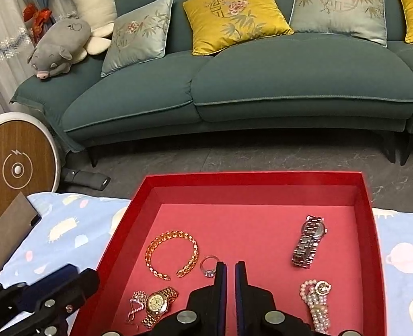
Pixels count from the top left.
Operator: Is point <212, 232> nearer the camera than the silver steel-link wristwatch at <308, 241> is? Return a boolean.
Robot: False
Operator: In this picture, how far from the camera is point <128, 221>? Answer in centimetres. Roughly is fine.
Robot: 25 cm.
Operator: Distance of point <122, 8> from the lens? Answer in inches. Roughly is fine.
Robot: 52 in.
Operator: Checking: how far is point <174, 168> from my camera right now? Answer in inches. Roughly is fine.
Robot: 42 in.
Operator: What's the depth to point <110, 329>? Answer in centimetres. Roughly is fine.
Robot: 20 cm.
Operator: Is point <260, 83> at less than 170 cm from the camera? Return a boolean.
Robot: True
